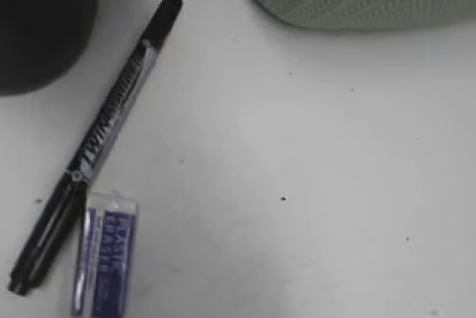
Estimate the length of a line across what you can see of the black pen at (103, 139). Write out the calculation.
True size ≈ 13.9 cm
Opposite edges: (17, 292), (182, 1)
Size in pixels = √((182 - 17)² + (292 - 1)²) = 335 px
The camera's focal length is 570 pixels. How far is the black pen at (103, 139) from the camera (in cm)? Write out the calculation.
Depth = focal length · true size / size in pixels = 570 · 13.9 / 335 = 23.7 cm
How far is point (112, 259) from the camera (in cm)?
22.7
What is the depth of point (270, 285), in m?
0.261
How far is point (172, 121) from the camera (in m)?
0.248
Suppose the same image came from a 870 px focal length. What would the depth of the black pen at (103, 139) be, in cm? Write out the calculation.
Depth = focal length · true size / size in pixels = 870 · 13.9 / 335 = 36.1 cm
